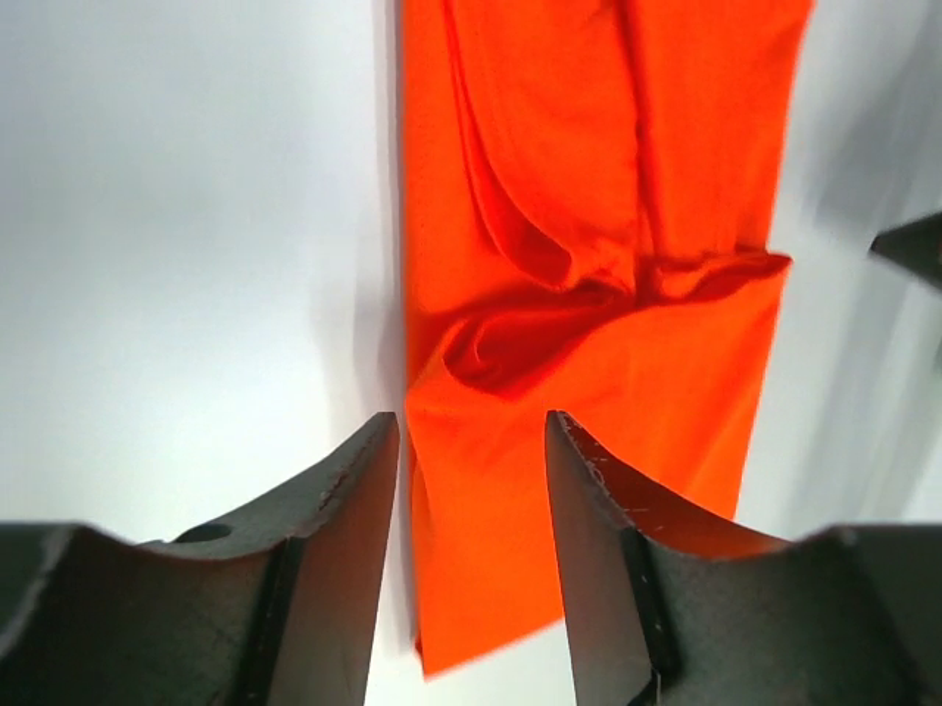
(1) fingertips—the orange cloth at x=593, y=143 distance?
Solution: The fingertips are 135 millimeters from the orange cloth.
